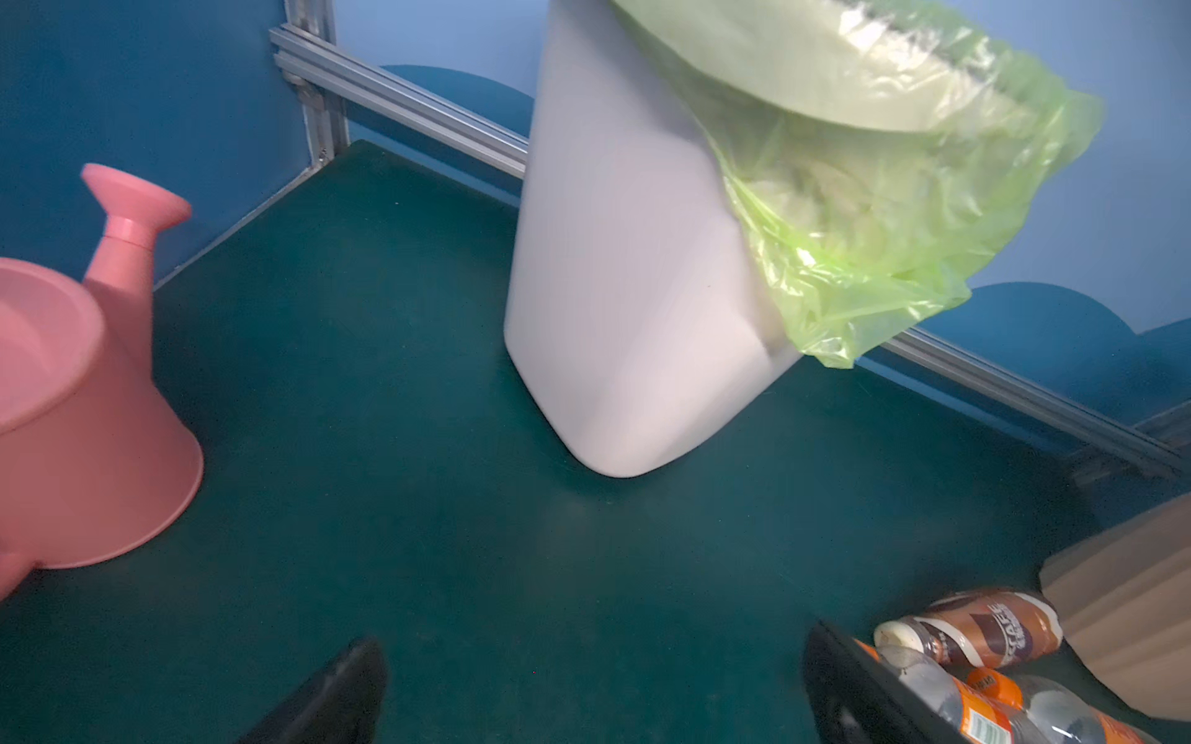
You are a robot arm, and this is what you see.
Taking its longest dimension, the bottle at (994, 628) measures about seventeen centimetres.
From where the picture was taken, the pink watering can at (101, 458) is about nineteen centimetres away.
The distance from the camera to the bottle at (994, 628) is thirty-five centimetres.
